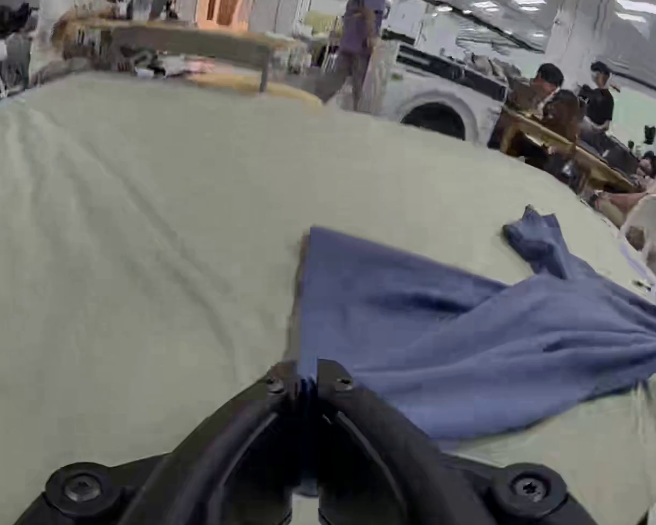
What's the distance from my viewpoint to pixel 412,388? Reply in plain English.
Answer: The scene depth at pixel 412,388 is 17.3cm.
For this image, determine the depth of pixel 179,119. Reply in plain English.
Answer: Looking through the camera, pixel 179,119 is about 48.3cm away.
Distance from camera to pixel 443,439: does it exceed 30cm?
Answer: Nope
